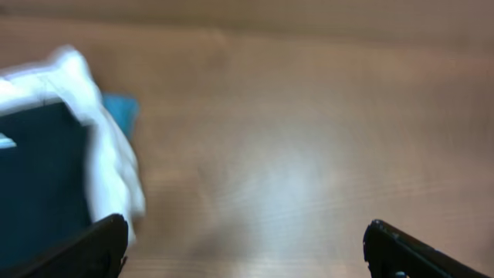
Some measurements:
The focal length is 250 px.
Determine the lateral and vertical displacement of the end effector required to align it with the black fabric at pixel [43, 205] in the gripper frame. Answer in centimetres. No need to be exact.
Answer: Left 19 cm and down 8 cm
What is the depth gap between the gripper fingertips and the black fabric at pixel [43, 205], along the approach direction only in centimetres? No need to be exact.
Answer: 11 cm
